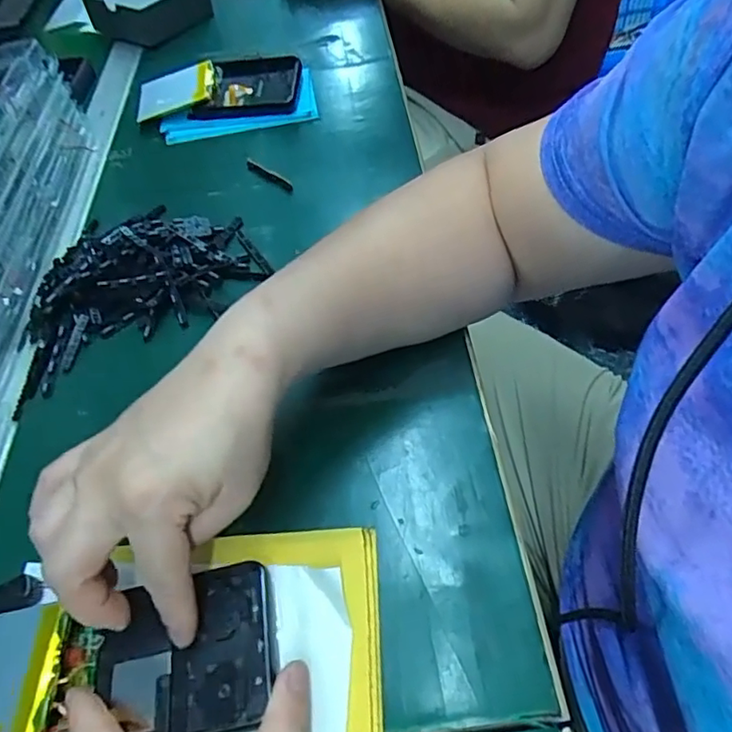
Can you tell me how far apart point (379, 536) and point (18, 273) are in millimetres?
338

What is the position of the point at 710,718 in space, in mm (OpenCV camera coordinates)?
(132, 135, 229)

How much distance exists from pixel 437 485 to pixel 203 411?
13.9cm

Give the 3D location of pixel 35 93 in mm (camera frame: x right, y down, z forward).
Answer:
(-281, -232, 501)

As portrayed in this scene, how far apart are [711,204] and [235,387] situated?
0.688ft

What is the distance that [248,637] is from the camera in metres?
0.283

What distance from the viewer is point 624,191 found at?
26.7 centimetres

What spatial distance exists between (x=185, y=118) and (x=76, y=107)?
0.104 meters

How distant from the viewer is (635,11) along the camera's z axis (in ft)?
5.339

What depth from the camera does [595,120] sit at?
0.270 m

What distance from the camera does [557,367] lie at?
23.87 inches

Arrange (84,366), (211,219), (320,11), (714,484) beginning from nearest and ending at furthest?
(714,484) → (84,366) → (211,219) → (320,11)

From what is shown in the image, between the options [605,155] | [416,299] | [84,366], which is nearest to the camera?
[605,155]

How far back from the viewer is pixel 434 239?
0.335 m

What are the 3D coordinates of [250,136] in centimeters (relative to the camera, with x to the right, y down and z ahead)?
(-11.4, -22.7, 58.2)

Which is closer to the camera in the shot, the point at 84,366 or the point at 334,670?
the point at 334,670

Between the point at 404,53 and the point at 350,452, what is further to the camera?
the point at 404,53

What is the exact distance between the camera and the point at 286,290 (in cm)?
28.9

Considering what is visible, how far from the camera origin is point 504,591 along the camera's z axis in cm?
29.1

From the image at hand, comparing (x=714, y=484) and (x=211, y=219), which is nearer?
(x=714, y=484)

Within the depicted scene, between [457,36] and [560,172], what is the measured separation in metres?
0.547

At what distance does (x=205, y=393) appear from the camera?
0.269 meters

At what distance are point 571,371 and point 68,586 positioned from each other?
0.496m
